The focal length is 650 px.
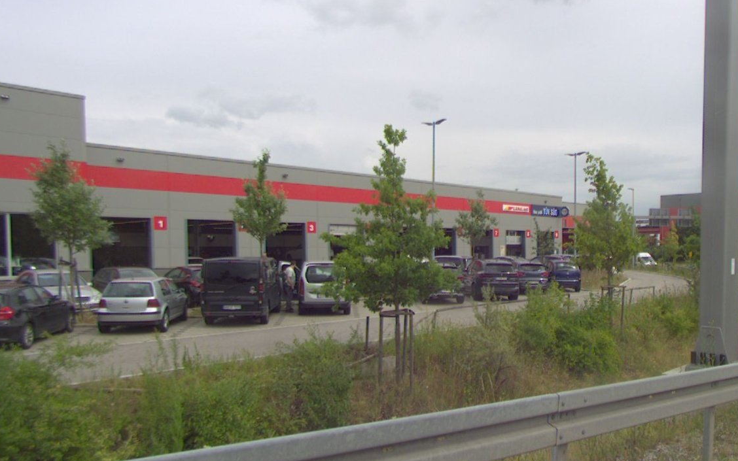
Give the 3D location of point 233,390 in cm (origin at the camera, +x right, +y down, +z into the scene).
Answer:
(-219, 255, 1092)

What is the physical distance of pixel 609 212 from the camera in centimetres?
2155

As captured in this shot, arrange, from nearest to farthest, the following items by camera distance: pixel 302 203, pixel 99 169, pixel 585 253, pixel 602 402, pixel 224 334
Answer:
pixel 602 402, pixel 224 334, pixel 585 253, pixel 99 169, pixel 302 203

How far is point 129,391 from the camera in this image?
463 inches

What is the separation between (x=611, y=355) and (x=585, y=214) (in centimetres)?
516

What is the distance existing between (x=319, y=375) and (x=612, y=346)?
31.2ft

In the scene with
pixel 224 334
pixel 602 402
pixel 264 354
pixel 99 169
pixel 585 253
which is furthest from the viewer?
pixel 99 169

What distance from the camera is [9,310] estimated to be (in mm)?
15506

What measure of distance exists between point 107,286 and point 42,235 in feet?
14.7

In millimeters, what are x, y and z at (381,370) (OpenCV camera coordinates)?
(295, 2989, 14359)

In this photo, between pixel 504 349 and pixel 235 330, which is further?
pixel 235 330

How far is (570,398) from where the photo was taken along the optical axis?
16.0m

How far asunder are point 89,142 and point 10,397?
92.0ft

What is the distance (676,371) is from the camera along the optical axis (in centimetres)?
809

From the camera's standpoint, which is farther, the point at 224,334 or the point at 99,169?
the point at 99,169

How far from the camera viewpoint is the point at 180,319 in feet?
69.4

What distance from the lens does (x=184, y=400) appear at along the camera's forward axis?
35.4 ft

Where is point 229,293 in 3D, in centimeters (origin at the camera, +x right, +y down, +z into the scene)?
(-397, 180, 1950)

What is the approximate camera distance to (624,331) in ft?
69.2

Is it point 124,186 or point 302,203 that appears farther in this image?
point 302,203

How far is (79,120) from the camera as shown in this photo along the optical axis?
33702 mm

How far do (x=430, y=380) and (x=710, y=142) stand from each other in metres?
8.73

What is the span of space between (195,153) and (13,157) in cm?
922
